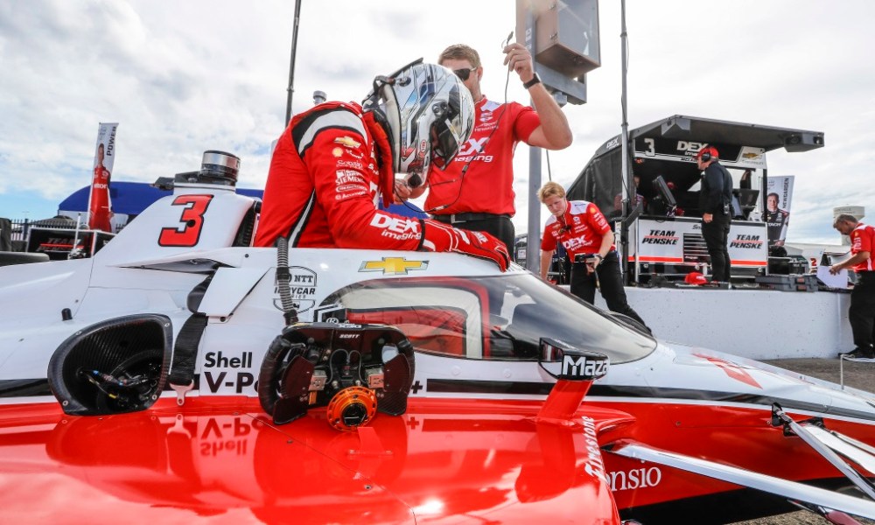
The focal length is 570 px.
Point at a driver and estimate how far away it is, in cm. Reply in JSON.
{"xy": [367, 165], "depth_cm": 136.5}
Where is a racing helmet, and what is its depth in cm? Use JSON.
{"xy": [422, 116], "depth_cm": 152.3}
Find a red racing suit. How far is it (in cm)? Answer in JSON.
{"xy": [332, 185], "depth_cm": 129.7}
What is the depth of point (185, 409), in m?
1.112
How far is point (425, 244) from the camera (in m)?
1.334
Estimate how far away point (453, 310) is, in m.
1.254
